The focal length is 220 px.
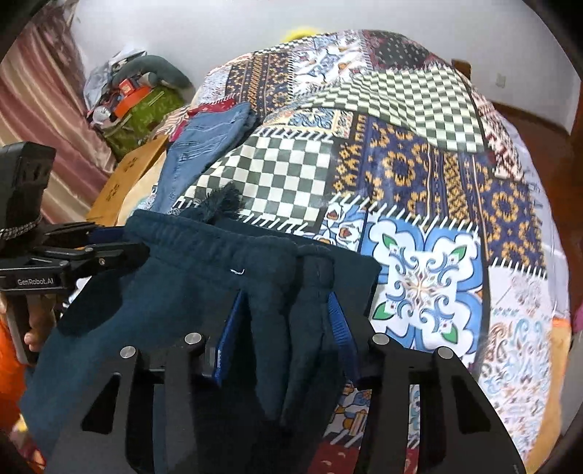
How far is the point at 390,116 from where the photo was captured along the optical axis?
0.231 metres

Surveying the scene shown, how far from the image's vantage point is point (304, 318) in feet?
0.368

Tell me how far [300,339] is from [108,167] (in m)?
1.931

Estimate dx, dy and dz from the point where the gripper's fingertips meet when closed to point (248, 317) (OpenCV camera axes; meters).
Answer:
(-0.020, 0.001, -0.022)

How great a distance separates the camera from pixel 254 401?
85 mm

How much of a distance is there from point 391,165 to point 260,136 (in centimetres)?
15.0

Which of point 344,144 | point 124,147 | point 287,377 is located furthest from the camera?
point 124,147

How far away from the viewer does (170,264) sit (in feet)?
0.456

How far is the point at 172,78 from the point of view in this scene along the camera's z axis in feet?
3.595

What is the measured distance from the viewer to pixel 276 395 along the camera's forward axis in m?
0.088

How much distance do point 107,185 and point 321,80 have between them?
0.869 meters

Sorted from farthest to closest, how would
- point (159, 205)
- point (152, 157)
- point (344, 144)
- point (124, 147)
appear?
point (124, 147) > point (152, 157) > point (159, 205) > point (344, 144)

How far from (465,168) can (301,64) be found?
18.11 inches

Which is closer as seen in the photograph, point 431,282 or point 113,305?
point 113,305

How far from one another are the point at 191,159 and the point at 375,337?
42.3cm

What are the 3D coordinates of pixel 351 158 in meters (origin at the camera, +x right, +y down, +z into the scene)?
(0.067, -0.085, 0.214)

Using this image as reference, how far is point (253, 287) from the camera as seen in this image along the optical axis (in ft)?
0.380

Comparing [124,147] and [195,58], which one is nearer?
[195,58]

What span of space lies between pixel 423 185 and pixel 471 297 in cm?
12.6

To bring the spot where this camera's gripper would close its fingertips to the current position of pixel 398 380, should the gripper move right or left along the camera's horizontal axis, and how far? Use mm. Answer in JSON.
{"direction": "right", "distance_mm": 32}

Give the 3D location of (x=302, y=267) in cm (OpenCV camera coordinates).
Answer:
(0.9, 1.4, 12.6)

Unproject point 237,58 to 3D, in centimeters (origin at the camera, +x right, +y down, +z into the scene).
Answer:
(-15.2, -57.5, 52.3)

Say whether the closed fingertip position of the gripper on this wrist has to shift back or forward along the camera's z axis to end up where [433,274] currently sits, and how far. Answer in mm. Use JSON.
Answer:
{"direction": "forward", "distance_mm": 43}

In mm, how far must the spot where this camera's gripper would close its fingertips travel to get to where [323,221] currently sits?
105

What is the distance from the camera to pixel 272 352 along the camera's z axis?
0.099 m

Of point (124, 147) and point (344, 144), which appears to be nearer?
point (344, 144)

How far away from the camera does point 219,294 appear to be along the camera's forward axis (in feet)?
0.396
